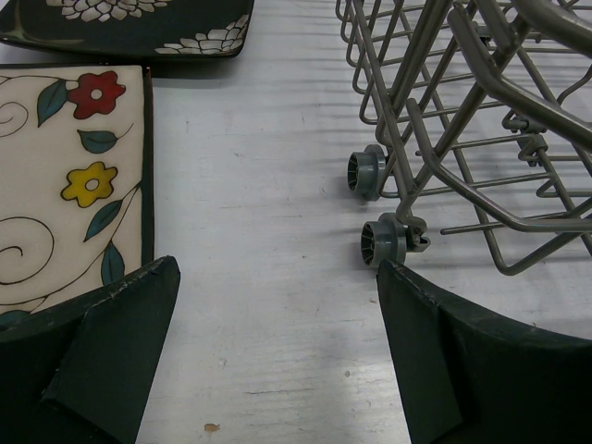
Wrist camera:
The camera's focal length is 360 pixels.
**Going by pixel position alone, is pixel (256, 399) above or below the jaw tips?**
Pixel (256, 399) appears below the jaw tips in the photo.

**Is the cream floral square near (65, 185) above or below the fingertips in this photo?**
In the photo, the cream floral square near (65, 185) is above the fingertips.

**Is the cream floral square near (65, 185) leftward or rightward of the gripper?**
Left!

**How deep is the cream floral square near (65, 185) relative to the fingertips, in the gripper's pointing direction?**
Roughly 7.6 cm ahead of the tips.

